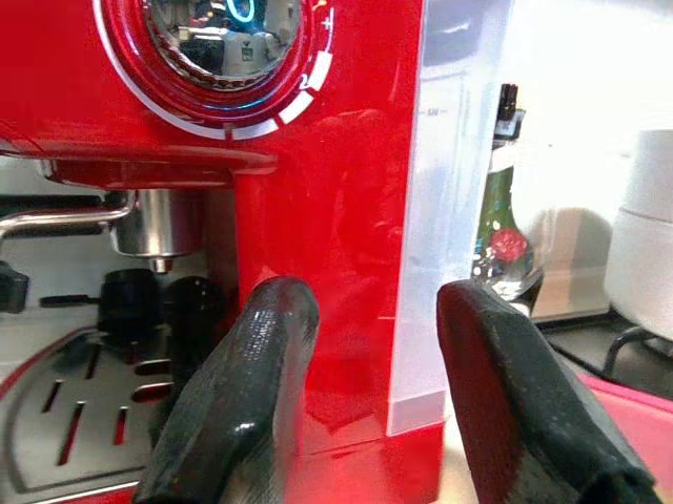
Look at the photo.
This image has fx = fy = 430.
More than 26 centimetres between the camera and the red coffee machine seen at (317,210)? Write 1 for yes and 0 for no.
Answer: 0
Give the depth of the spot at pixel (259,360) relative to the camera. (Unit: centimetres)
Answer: About 7 centimetres.
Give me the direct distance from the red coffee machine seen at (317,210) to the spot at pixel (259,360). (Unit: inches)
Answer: About 4 inches.
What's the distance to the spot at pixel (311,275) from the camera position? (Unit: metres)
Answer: About 0.17 metres.
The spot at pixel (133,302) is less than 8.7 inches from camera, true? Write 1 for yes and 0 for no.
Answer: 0
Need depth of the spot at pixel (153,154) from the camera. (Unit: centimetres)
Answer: About 13 centimetres.
